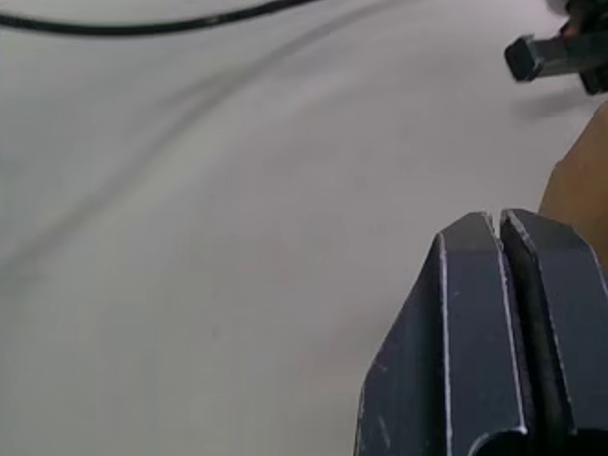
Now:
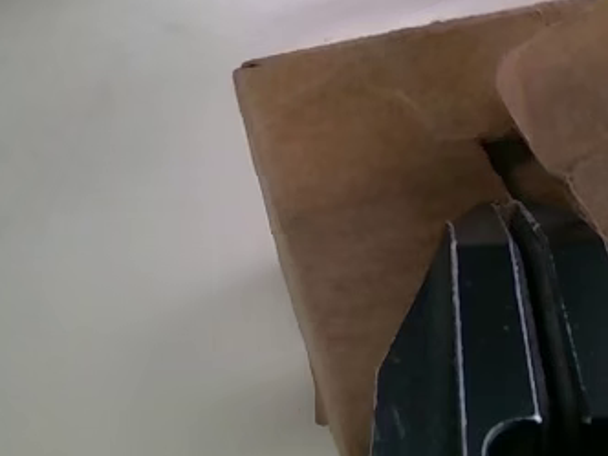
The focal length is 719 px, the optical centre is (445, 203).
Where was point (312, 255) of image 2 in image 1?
hidden
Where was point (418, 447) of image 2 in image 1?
on the gripper
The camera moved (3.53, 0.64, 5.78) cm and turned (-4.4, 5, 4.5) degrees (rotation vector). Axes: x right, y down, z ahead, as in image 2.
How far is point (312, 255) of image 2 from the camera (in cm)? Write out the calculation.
Match in image 1: hidden, so can't triangulate
Depth by eye ≈ 10.7 cm
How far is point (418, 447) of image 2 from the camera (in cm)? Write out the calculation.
Match in image 1: it moves with the camera, so can't triangulate
Depth by eye ≈ 5.9 cm
